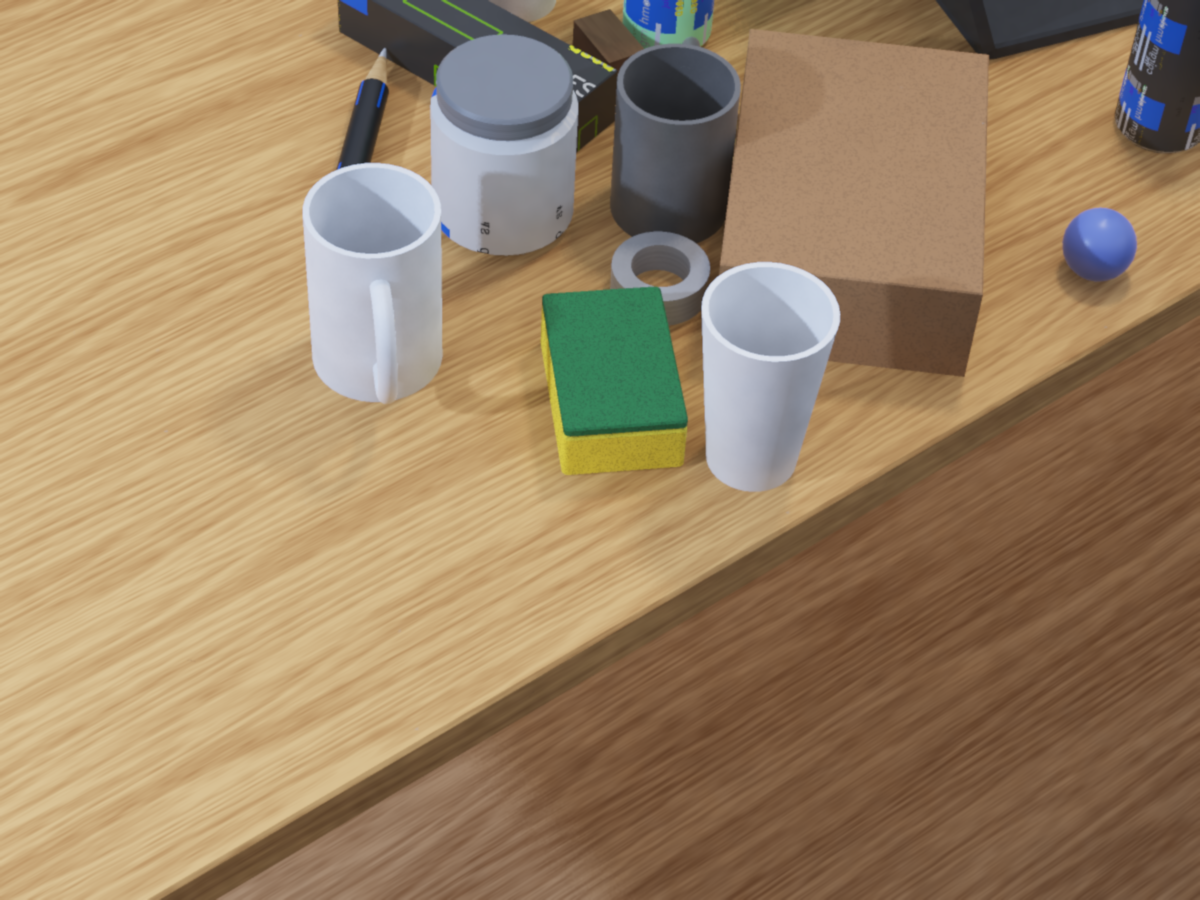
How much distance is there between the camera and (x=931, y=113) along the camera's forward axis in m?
1.336

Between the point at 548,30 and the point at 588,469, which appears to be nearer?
the point at 588,469

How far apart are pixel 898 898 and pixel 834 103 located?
29.56 inches

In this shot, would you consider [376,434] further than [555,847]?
No

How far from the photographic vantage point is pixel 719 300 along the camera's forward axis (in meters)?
1.190

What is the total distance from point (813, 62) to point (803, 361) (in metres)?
0.269

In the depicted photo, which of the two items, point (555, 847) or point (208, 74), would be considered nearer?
point (208, 74)

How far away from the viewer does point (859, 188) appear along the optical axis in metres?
1.294

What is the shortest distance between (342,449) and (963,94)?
39.6 cm

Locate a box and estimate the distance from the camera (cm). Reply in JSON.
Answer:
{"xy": [867, 189], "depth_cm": 129.4}

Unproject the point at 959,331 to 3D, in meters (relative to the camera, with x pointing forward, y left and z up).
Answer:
(1.269, -0.185, 0.061)

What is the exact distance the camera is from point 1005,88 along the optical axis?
1.449 m

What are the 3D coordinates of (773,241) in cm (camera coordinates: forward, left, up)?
(126.5, -8.9, 10.7)

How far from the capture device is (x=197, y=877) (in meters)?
1.080

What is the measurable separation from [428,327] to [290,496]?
111 mm

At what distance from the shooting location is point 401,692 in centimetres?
114.7

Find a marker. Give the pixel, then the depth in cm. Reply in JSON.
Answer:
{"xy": [366, 116], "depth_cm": 138.3}

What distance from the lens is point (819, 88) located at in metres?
1.346

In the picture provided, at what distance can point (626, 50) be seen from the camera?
1424 millimetres
